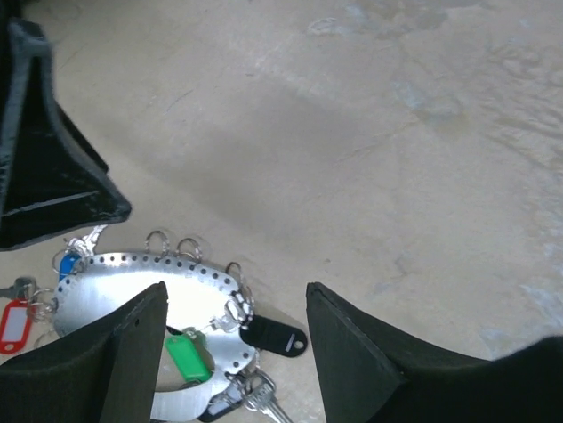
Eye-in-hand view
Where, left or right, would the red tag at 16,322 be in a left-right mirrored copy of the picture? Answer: right
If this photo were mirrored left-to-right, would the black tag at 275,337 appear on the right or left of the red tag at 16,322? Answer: left
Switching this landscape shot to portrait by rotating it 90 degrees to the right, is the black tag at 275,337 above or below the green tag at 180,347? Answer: below
